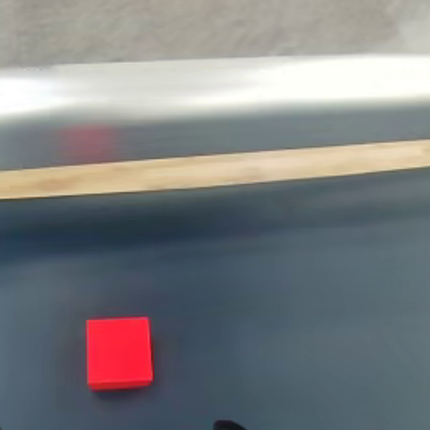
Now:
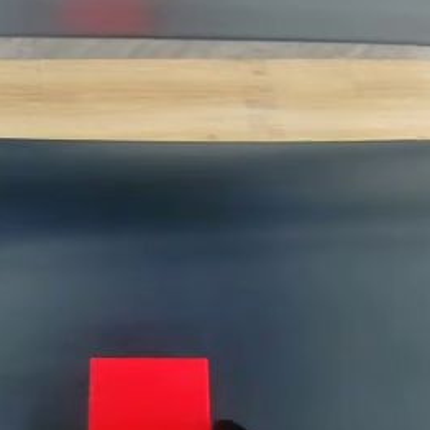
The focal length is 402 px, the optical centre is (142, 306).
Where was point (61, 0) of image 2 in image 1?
[66, 153]
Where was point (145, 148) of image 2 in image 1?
[115, 199]
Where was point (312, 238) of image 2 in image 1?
[221, 249]
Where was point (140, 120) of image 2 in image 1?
hidden
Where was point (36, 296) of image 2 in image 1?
[54, 293]
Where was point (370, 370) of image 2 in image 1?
[256, 326]
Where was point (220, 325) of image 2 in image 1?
[165, 305]
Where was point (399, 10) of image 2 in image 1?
[225, 142]
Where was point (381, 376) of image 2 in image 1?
[264, 330]
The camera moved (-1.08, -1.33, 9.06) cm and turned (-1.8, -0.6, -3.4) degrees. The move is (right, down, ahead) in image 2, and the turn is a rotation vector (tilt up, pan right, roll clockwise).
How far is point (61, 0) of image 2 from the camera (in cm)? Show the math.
Match in image 1: (66, 153)
Lens distortion: small
With the camera's turn undone = (66, 153) rotated by (1.8, 0.6, 3.4) degrees = (79, 134)
Parallax in y = 134 - 0 = 134 px
Pixels from centre = 134 - 306 = -172 px
Depth = (focal length * move down - pixels from centre * move ahead) / parallax = (402 * (-1.33) - (-172) * 9.06) / 134 = (-534.66 - (-1558.32)) / 134 = 1023.66 / 134 = 7.6 cm
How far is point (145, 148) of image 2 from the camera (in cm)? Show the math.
Match in image 1: (115, 199)
Lens distortion: small
With the camera's turn undone = (115, 199) rotated by (1.8, 0.6, 3.4) degrees = (126, 184)
Parallax in y = 184 - 148 = 36 px
Pixels from centre = 184 - 306 = -122 px
Depth = (focal length * move down - pixels from centre * move ahead) / parallax = (402 * (-1.33) - (-122) * 9.06) / 36 = (-534.66 - (-1105.32)) / 36 = 570.66 / 36 = 15.9 cm
